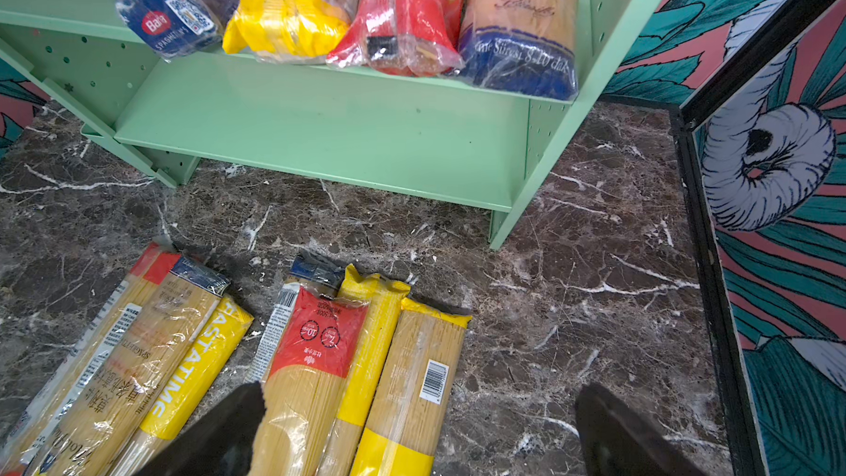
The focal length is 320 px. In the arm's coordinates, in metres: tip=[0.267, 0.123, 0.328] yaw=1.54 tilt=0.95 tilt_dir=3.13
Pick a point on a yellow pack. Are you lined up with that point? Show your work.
Yellow pack: at (213, 346)
Where the gripper would land if lowered vertically: (422, 397)
Error right in the image ≈ -0.252 m
Error up in the image ≈ 0.052 m
Image right, in the arm's axes = (cos(yaw), sin(yaw)) = (cos(1.54), sin(1.54)) = (0.031, 1.000)
Image up, in the arm's axes = (-sin(yaw), cos(yaw)) = (-1.000, 0.031)
Move = error right × image right + error up × image up = -0.252 × (0.031, 1.000) + 0.052 × (-1.000, 0.031) = (-0.060, -0.250) m
Target = tip + move = (0.267, 0.123) + (-0.060, -0.250) = (0.207, -0.127) m
Length of the move = √((-0.060)² + (-0.250)²) = 0.257 m
Lined up (within 0.02 m)? 0.257 ≥ 0.02, so no
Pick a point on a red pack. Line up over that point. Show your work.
Red pack: at (400, 38)
Where the gripper would land if lowered vertically: (422, 397)
Error right in the image ≈ -0.007 m
Error up in the image ≈ 0.159 m
Image right, in the arm's axes = (cos(yaw), sin(yaw)) = (cos(1.54), sin(1.54)) = (0.031, 1.000)
Image up, in the arm's axes = (-sin(yaw), cos(yaw)) = (-1.000, 0.031)
Move = error right × image right + error up × image up = -0.007 × (0.031, 1.000) + 0.159 × (-1.000, 0.031) = (-0.159, -0.002) m
Target = tip + move = (0.267, 0.123) + (-0.159, -0.002) = (0.108, 0.121) m
Length of the move = √((-0.159)² + (-0.002)²) = 0.159 m
Lined up already (within 0.02 m)? 0.159 ≥ 0.02, so no
